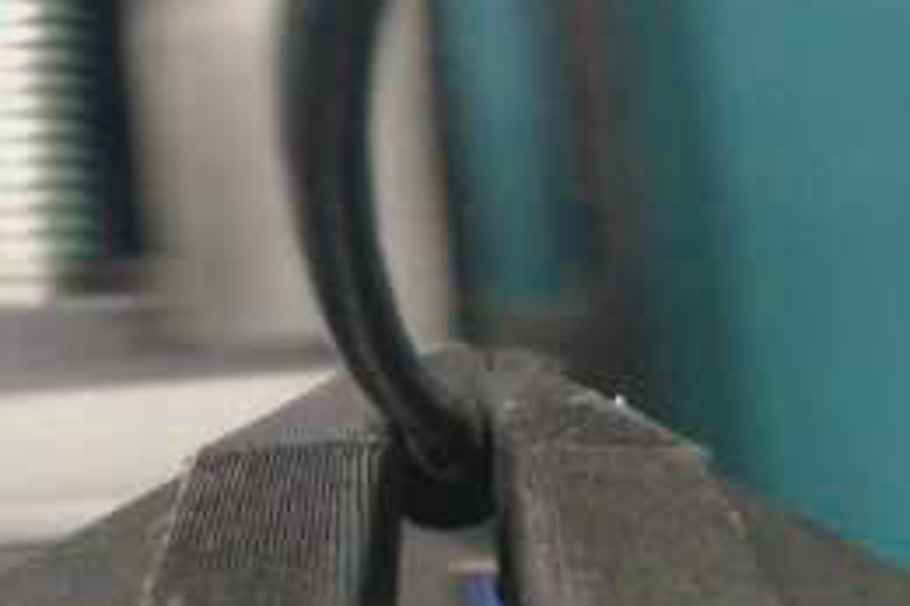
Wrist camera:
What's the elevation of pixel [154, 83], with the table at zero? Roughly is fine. It's 3 centimetres up.
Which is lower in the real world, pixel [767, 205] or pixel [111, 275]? It's pixel [767, 205].
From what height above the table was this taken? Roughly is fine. The camera is at 31 centimetres.
